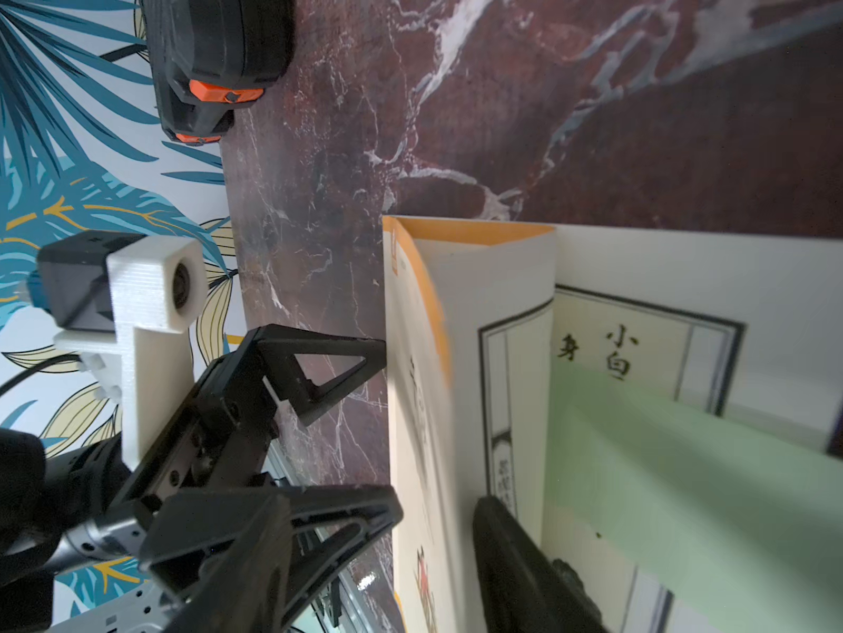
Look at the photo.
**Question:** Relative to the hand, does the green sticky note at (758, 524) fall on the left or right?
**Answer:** right

